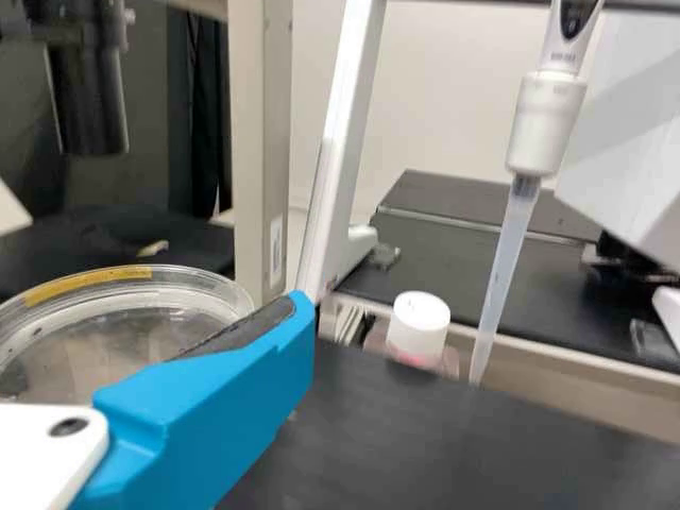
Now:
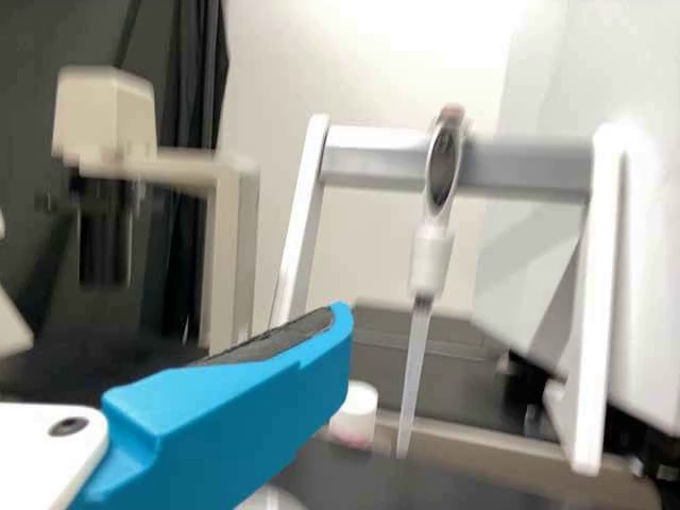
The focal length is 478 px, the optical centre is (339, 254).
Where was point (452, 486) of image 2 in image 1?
[556, 434]
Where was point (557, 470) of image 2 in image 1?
[679, 403]
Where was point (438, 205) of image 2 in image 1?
[569, 36]
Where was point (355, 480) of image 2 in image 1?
[427, 422]
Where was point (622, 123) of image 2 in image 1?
out of view
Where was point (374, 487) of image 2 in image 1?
[453, 433]
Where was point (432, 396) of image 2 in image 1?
[509, 295]
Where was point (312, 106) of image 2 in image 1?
out of view
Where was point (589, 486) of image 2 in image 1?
out of view
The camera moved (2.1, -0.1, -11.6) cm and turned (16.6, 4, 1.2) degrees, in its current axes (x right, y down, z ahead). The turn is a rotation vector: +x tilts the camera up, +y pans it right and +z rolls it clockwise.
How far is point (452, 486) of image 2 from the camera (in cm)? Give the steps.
Same point in image 1: (556, 434)
Lens distortion: small
With the camera's turn undone = (556, 434) rotated by (-16.6, -4, -1.2) degrees = (555, 602)
Parallax in y = 602 - 486 = 116 px
Pixels from centre = 602 - 254 = 348 px
Depth = (focal length × move down - pixels from centre × move ahead) / parallax = (478 × (-0.1) - 348 × (-11.6)) / 116 = (-47.8 - (-4036.8)) / 116 = 3989 / 116 = 34.4 cm
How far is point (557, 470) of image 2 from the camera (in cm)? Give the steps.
Same point in image 1: (679, 403)
Lens distortion: small
With the camera's turn undone = (679, 403) rotated by (-16.6, -4, -1.2) degrees = (679, 555)
Parallax in x = 679 - 557 = 122 px
Pixels from centre = 679 - 339 = 340 px
Depth = (focal length × move right - pixels from centre × move ahead) / parallax = (478 × 2.1 - 340 × (-11.6)) / 122 = (1003.8 - (-3944)) / 122 = 4947.8 / 122 = 40.6 cm
